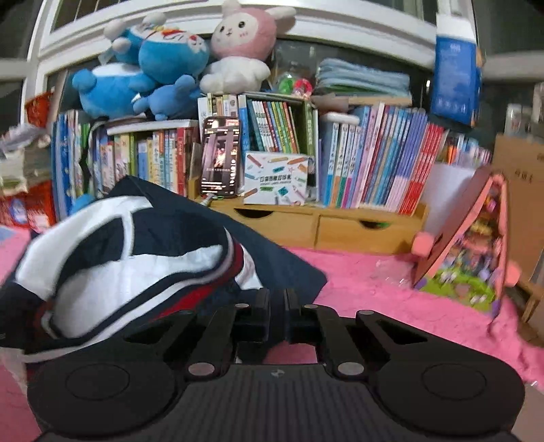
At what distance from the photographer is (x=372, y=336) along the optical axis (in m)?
0.07

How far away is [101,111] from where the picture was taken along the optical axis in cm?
40.2

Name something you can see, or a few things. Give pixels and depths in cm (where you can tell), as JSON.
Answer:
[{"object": "books", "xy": [265, 129], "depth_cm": 48.7}, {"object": "jacket", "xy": [129, 244]}]

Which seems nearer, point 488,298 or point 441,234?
point 488,298

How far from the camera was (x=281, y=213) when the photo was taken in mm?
478

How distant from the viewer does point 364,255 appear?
0.49 m

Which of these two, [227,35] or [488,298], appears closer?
[488,298]

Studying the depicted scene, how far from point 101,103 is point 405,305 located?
2.258 feet

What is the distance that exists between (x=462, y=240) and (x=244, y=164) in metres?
0.40

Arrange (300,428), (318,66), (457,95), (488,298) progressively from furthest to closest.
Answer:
(318,66), (457,95), (488,298), (300,428)

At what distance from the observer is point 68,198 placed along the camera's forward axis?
440mm

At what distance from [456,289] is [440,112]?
363 mm

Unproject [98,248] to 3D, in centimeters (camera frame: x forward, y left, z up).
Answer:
(24.8, 21.0, -1.6)

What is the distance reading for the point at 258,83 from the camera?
0.46 meters

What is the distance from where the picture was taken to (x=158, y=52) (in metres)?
0.36

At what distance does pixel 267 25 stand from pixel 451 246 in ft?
1.81

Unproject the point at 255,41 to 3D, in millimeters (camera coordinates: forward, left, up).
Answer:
(416, 45, 400)

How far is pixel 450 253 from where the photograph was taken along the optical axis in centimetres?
34.5
